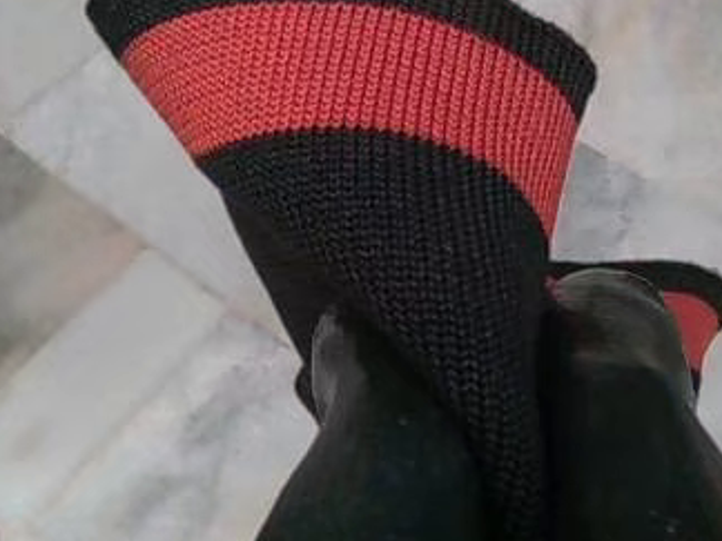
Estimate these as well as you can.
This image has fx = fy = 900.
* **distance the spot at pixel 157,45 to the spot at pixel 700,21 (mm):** 816
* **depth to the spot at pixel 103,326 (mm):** 869
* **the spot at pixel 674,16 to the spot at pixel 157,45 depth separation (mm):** 725
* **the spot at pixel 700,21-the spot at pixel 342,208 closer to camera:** spot at pixel 342,208
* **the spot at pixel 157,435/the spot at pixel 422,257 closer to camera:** spot at pixel 422,257
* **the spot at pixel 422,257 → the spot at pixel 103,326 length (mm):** 839
